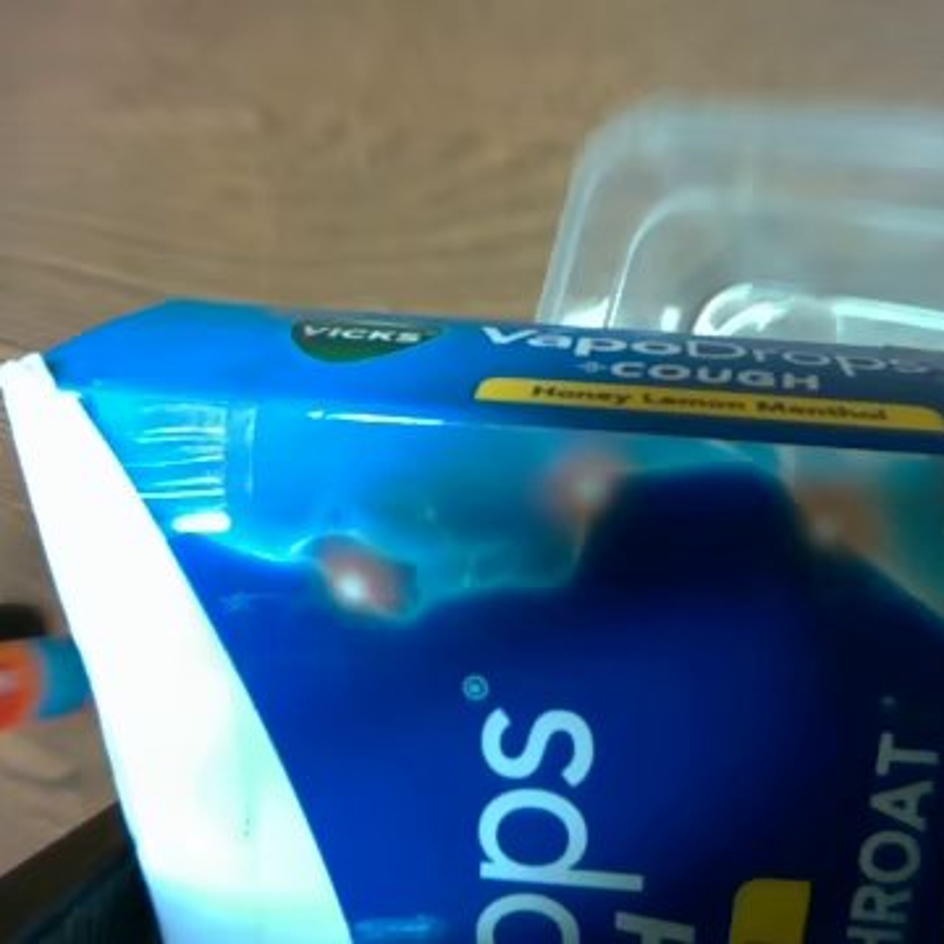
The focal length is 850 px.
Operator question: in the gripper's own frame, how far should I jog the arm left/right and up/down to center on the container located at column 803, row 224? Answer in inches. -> 2.7 inches to the right, 1.2 inches up
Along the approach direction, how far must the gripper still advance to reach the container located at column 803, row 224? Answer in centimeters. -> 20.2 centimeters
